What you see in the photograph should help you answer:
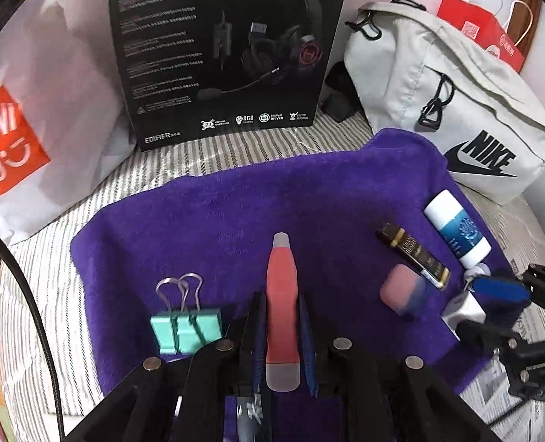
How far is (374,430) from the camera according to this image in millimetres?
36

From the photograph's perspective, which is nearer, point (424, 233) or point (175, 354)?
point (175, 354)

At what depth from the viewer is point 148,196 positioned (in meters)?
0.15

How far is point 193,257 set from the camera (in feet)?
0.53

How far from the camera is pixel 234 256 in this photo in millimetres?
165

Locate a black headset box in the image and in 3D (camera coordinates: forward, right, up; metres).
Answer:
(224, 53), at (0.173, -0.045, 0.154)

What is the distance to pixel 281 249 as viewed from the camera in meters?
0.13

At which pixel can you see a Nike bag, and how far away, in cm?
[450, 99], 17.2 cm

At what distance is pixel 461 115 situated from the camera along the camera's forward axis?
0.18m

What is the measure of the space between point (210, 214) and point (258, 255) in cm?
4.6

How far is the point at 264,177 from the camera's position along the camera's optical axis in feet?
0.58

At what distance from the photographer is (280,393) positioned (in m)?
0.12

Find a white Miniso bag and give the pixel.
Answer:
(35,126)

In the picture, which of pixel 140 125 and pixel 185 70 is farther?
pixel 140 125

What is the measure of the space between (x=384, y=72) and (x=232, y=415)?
1.128ft

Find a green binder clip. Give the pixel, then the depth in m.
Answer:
(185,328), 0.118 m

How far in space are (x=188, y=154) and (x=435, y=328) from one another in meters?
0.28

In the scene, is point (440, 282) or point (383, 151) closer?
point (440, 282)

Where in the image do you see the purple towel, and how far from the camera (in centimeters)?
[285,211], 18.8 centimeters

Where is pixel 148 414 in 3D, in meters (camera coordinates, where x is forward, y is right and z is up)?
(0.042, -0.035, -0.052)

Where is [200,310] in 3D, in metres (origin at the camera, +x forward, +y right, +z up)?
(0.141, -0.047, -0.057)

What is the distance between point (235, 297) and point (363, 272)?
95 mm
